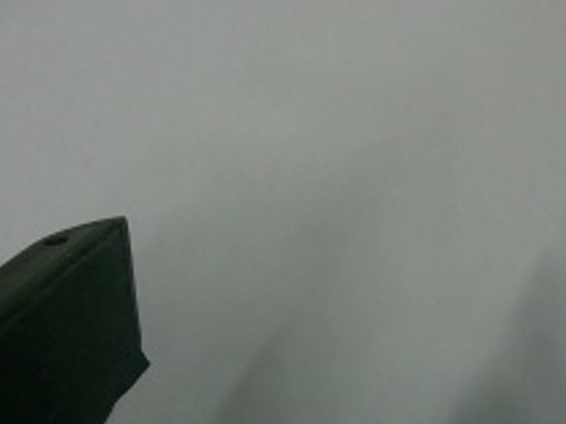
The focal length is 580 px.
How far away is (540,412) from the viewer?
121 millimetres

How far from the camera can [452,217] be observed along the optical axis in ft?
0.477

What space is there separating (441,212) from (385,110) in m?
0.035

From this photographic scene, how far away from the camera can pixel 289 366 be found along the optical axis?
12.8cm

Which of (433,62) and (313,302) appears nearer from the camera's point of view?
(313,302)

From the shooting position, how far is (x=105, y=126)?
16.1 centimetres

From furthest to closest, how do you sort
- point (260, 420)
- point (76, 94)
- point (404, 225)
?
point (76, 94)
point (404, 225)
point (260, 420)

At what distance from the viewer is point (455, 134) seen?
15.8 cm

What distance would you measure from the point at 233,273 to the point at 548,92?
0.107 meters

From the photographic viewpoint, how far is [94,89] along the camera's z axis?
0.168 meters

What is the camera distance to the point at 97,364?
83 mm

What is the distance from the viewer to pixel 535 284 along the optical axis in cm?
13.6

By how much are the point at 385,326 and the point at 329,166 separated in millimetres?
46

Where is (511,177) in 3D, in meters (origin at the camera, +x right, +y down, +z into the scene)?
(0.062, -0.010, 0.151)

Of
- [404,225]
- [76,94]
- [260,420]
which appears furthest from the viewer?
[76,94]

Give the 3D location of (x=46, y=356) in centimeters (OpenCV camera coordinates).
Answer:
(-2.8, 1.7, 7.3)

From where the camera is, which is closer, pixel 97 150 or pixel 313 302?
pixel 313 302

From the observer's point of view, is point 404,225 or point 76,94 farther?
point 76,94

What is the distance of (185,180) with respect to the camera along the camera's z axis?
0.153 metres

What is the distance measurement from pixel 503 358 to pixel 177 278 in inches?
3.06

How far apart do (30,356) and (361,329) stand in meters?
0.078

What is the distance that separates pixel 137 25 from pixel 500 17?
4.46 inches

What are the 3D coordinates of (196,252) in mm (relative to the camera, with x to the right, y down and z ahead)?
(-20, 10, 143)
